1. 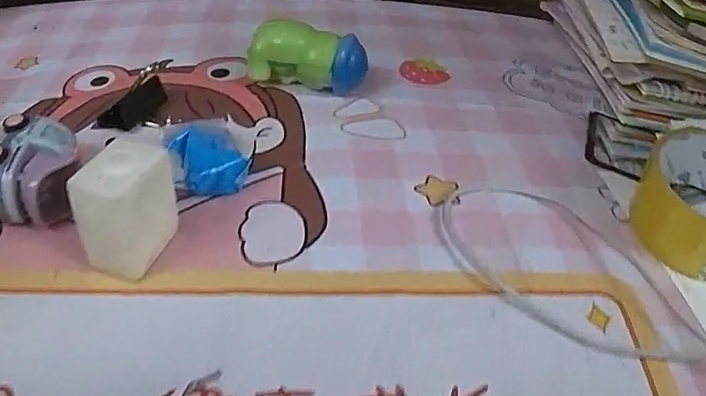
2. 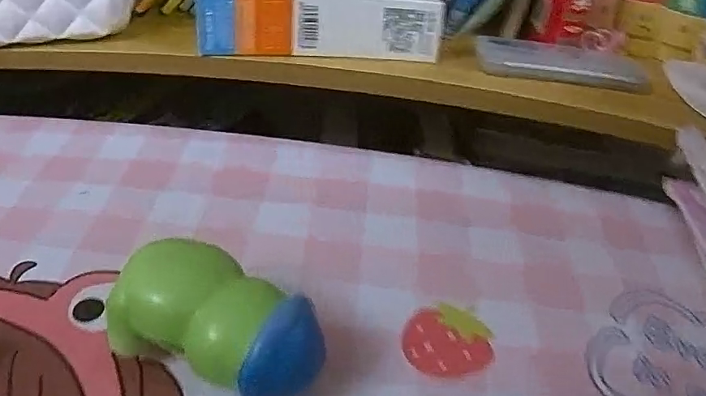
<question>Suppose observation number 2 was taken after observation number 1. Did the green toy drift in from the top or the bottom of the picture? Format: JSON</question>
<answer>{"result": "the top"}</answer>
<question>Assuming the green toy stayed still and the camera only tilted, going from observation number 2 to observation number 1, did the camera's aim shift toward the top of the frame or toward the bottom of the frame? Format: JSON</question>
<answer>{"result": "toward the bottom of the frame"}</answer>
